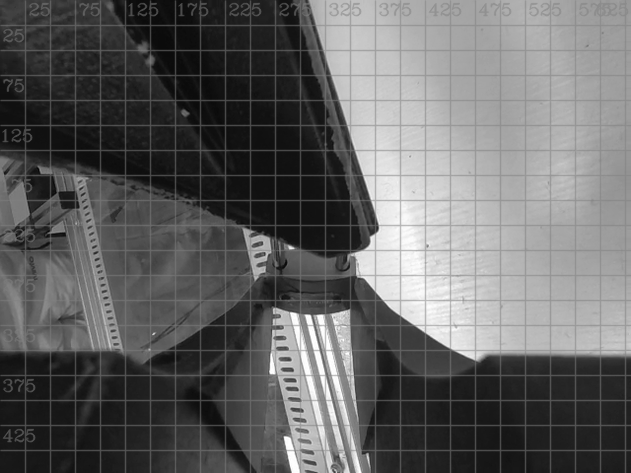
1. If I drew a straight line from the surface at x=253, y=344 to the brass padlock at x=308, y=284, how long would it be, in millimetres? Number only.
45
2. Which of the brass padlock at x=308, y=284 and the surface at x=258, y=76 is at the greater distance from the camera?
brass padlock at x=308, y=284
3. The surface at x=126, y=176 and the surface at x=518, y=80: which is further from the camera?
surface at x=518, y=80
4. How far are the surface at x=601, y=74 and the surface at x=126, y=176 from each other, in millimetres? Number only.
253
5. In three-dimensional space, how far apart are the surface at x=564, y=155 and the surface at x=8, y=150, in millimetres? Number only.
260
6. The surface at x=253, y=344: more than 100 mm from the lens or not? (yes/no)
No.
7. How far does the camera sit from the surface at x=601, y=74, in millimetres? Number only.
212
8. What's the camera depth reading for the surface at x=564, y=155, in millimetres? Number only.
227
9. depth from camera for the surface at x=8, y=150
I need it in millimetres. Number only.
64
